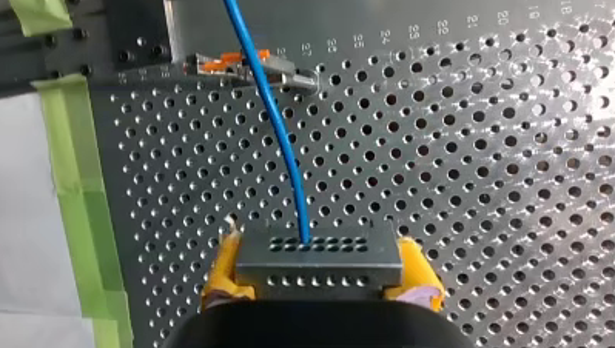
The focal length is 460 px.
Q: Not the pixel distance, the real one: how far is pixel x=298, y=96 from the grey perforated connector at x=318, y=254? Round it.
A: I'd say 0.26 m.
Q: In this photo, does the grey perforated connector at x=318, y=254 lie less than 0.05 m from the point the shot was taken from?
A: no
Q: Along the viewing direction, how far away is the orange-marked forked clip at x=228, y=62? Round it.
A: Approximately 0.20 m.
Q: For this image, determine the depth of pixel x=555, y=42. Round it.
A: I'd estimate 0.32 m.
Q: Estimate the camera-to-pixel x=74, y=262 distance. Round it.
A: Pixel x=74, y=262 sits about 0.43 m away.
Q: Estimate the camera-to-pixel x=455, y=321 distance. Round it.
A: It's roughly 0.36 m from the lens.
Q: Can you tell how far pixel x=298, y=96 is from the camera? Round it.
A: I'd estimate 0.36 m.
